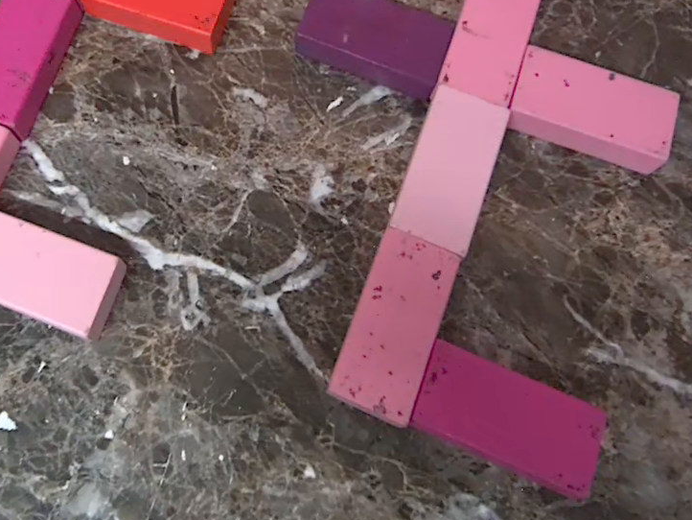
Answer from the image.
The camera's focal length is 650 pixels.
How far should the jaws open to grab the light pink block seen at [465, 125] (inches)?

Around 1.2 inches across.

Sanity check: how long is the light pink block seen at [465, 125] really (inches)?

Best guess, 2.3 inches.

